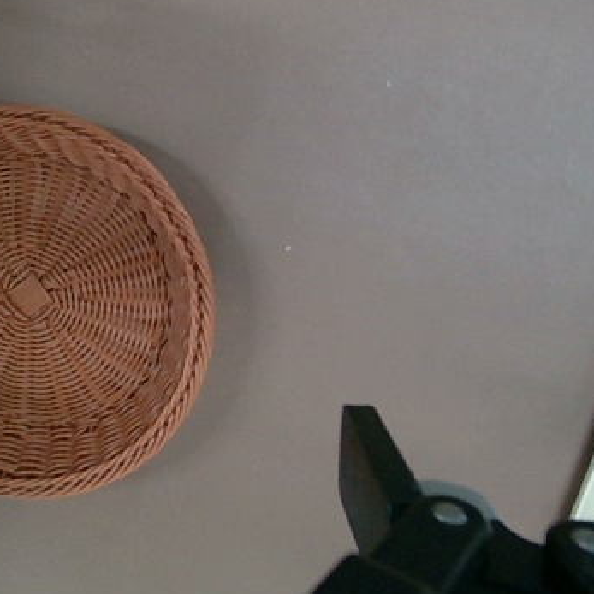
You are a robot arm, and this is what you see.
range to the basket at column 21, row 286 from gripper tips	0.378 metres
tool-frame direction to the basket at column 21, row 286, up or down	down
